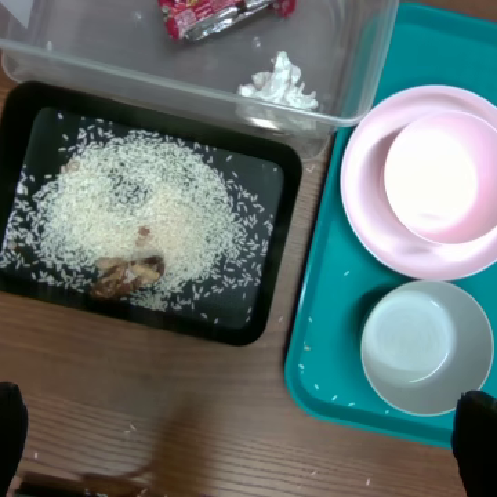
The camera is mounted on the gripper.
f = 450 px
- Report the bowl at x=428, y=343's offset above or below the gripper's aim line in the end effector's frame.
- The gripper should go 7.9 inches down.
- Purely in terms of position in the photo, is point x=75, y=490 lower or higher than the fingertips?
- Point x=75, y=490 is lower in the photo.
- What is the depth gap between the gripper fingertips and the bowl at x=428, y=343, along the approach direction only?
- Looks like 11.1 inches.
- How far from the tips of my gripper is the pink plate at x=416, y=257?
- 14.9 inches away.
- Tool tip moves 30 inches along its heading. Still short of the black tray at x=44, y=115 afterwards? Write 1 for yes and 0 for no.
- 0
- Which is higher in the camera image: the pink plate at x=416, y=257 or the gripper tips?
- The pink plate at x=416, y=257 is higher in the camera image.
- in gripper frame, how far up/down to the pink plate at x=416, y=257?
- Move the gripper 4.9 inches down.
